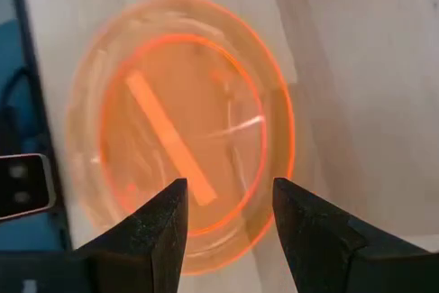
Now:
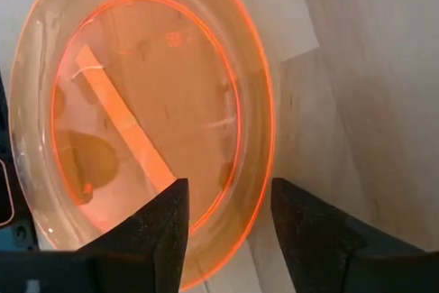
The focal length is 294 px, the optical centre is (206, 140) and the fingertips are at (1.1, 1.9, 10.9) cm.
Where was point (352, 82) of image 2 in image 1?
[322, 110]
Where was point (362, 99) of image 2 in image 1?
[331, 122]
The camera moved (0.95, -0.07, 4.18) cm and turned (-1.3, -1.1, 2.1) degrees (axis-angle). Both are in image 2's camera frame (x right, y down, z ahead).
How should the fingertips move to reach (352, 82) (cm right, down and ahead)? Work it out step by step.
In image 1: (322, 110)
Lens distortion: small
With the camera's turn undone = (322, 110) rotated by (1.3, 1.1, -2.1) degrees = (328, 99)
Disparity in x = 328 - 352 = -24 px
Pixels from centre = 328 - 206 = 122 px
Depth = (focal length * move right - pixels from centre * move ahead) / disparity = (294 * 0.95 - 122 * 4.18) / (-24) = (279.3 - 509.96) / (-24) = -230.66 / (-24) = 9.6 cm
Right of the camera = (x - centre x) * depth / focal length = (352 - 206) * 9.6 / 294 = 4.8 cm
Down from the camera = (y - centre y) * depth / focal length = (82 - 140) * 9.6 / 294 = -1.9 cm
From the fingertips = (right, down, depth) - fingertips = (4.8, -1.9, 9.6) - (1.1, 1.9, 10.9) = (3.7, -3.8, -1.3) cm
Would closing now pinch that exact spot? no
